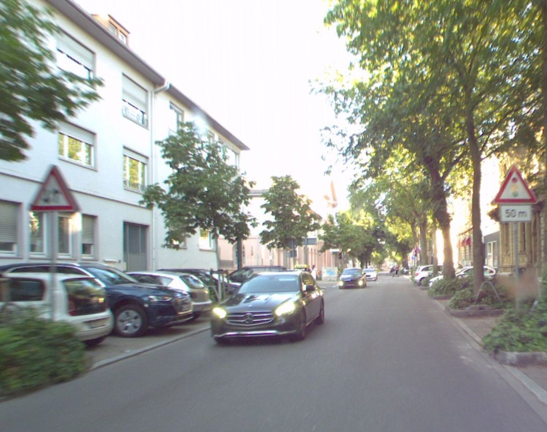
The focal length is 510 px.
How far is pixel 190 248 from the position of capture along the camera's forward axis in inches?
1212

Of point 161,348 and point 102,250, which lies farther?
point 102,250

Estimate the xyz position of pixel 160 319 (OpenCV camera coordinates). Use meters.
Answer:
(-2.33, 2.33, 12.09)

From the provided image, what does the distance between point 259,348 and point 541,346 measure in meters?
5.20

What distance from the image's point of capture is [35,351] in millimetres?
8036

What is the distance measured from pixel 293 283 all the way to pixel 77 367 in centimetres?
546

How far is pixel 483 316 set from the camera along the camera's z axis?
13418mm

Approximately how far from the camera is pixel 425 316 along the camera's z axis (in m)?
14.2

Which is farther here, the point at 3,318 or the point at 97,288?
the point at 97,288

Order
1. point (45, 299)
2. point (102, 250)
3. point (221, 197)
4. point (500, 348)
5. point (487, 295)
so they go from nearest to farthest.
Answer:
point (500, 348) < point (45, 299) < point (487, 295) < point (221, 197) < point (102, 250)

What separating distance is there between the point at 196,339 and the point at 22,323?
4377 millimetres

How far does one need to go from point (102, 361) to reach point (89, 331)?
98 centimetres

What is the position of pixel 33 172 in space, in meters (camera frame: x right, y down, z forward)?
(-7.35, -1.28, 19.05)

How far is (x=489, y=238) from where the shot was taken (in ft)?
133

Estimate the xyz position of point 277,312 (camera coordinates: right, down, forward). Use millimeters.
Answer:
(183, 1937, 10336)

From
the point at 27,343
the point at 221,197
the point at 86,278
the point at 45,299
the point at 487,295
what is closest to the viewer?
the point at 27,343

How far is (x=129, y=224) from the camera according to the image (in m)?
25.0

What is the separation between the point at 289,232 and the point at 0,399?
23.1 m

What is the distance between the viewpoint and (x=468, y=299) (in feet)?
48.3

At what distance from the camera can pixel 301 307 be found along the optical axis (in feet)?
35.0

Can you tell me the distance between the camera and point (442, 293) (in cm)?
2085

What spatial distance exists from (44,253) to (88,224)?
2.74m
